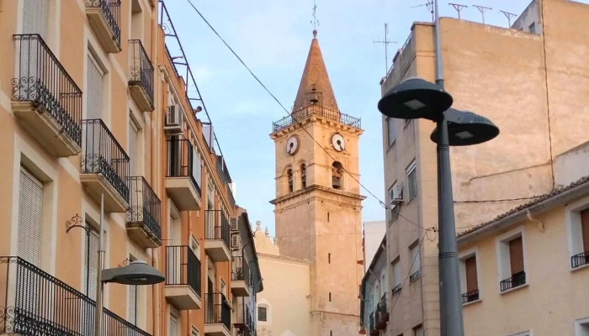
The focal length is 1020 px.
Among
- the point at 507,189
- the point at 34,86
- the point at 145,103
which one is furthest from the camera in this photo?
the point at 507,189

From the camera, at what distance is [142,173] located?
62.2 feet

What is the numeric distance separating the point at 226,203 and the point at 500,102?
10042 mm

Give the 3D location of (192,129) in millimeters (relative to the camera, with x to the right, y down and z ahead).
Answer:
(-2536, -950, 25203)

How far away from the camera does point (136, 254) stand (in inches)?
709

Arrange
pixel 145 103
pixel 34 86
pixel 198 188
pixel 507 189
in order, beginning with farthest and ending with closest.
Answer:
1. pixel 507 189
2. pixel 198 188
3. pixel 145 103
4. pixel 34 86

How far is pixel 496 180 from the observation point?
28.0 metres

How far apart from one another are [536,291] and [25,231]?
13.7 meters

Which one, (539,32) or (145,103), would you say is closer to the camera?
(145,103)

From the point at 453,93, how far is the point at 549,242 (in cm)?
747

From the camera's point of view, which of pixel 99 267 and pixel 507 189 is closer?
pixel 99 267

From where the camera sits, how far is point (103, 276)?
40.9 feet

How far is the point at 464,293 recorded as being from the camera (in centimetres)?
2616

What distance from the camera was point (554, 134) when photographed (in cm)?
2948

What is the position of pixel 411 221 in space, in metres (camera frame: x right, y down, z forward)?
(3.36, 1.54, 29.28)

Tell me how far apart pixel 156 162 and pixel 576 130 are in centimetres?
1446

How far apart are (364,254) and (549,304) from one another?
36273 mm

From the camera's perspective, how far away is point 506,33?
29.9 metres

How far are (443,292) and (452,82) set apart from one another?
19315 millimetres

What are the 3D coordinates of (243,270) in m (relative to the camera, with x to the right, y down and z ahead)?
(-1.91, 3.87, 38.19)

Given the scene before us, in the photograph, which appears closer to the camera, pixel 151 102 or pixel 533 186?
pixel 151 102

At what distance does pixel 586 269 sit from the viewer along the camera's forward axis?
2091cm

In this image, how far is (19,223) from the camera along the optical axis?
11.9m
